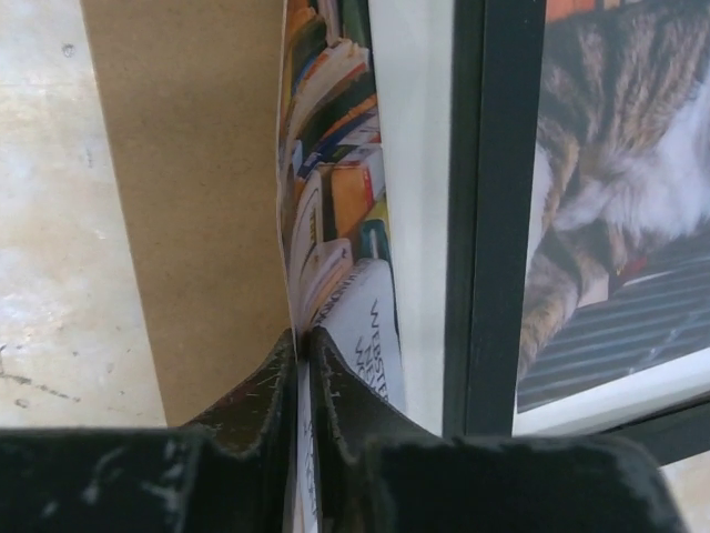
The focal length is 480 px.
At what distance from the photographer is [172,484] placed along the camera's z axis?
0.030m

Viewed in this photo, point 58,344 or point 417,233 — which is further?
point 417,233

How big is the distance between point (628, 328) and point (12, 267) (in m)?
0.234

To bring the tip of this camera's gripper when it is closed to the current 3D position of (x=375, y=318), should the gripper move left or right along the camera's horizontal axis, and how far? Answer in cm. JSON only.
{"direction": "right", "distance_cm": 2.2}

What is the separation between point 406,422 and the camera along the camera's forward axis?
7.9 cm

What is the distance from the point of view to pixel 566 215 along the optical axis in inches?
7.40

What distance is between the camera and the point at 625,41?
0.176 meters

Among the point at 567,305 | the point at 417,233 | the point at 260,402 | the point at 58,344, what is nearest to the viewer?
the point at 260,402

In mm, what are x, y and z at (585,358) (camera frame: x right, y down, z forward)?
(98, 39, 213)

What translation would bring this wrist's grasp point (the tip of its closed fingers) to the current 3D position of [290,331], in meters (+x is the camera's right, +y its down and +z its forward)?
(-0.003, -0.003, -0.013)

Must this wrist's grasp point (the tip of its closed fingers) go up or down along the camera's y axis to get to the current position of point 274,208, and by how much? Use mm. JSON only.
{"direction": "up", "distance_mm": 39}

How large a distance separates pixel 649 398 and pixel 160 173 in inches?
9.38

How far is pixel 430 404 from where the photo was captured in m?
0.187

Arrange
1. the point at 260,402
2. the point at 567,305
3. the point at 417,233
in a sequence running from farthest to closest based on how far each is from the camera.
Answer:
the point at 567,305, the point at 417,233, the point at 260,402

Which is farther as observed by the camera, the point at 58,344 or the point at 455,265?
the point at 455,265

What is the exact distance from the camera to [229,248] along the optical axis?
0.471ft

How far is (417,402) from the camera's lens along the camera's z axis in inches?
7.25

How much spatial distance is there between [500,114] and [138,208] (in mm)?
109

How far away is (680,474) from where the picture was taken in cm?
26.6

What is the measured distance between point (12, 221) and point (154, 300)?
0.140ft

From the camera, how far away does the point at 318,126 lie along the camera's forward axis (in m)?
0.141

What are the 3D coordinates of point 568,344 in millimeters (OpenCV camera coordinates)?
(89, 33, 207)

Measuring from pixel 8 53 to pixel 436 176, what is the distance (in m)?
0.125

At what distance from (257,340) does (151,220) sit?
0.166 ft

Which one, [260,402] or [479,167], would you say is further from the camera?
[479,167]

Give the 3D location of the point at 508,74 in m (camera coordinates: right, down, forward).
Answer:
(0.044, -0.056, 0.143)

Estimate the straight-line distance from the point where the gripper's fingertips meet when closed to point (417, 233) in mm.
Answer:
52
